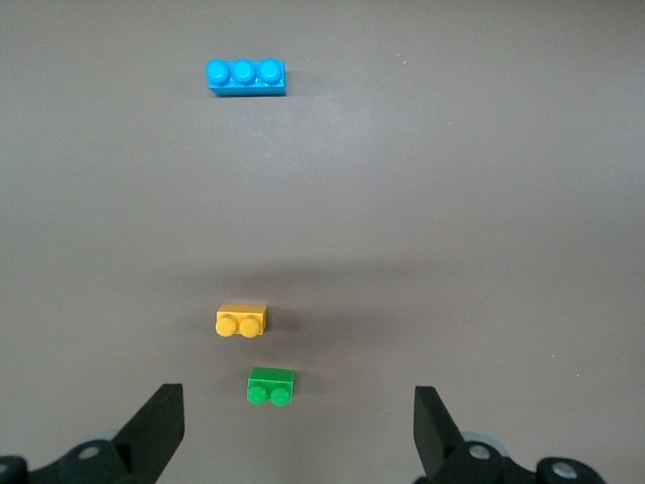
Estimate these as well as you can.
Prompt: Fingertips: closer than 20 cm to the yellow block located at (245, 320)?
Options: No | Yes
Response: No

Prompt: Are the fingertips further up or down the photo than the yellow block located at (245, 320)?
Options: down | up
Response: down

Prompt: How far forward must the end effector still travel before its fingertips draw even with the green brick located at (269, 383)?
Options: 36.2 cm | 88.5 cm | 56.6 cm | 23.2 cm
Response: 36.2 cm

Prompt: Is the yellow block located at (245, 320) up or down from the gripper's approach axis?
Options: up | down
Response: down

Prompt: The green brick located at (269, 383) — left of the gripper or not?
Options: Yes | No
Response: Yes

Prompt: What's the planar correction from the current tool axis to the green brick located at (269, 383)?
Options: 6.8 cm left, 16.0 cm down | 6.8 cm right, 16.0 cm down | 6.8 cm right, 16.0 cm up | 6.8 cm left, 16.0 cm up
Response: 6.8 cm left, 16.0 cm down

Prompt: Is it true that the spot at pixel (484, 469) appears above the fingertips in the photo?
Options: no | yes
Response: no

